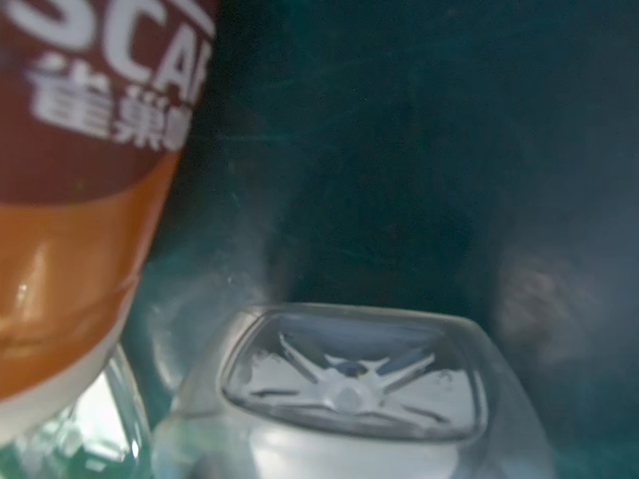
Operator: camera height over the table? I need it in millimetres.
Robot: approx. 85 millimeters
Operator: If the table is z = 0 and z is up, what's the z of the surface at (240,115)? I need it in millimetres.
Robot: approx. 0 millimeters
